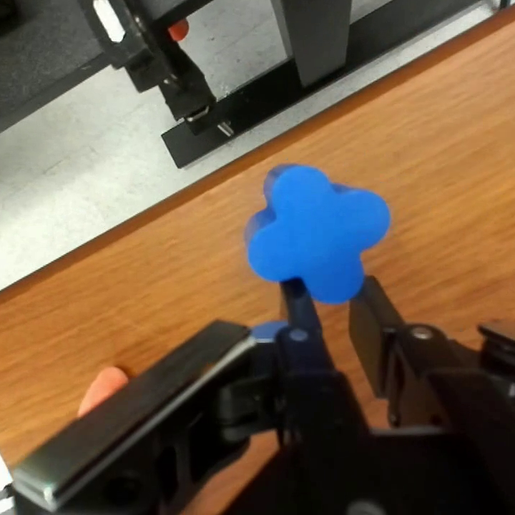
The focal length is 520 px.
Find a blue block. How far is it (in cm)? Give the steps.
Location: (323, 220)
Endpoints: (297, 277), (335, 184)
Size in pixels = sqrt((335 - 297)**2 + (277 - 184)**2) = 100 px
Physical size ~ 3.0 cm
Distance from the camera = focal length * physical size / size in pixels = 520 * 3.0 / 100 = 15.6 cm
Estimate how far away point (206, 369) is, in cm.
11.2
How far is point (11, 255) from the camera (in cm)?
108.0
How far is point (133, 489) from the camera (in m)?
0.09
